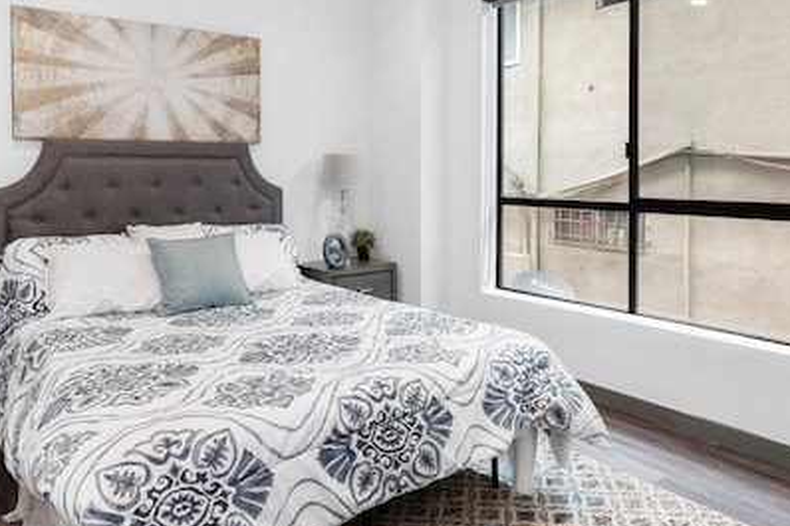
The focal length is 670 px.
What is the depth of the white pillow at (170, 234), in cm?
341.4
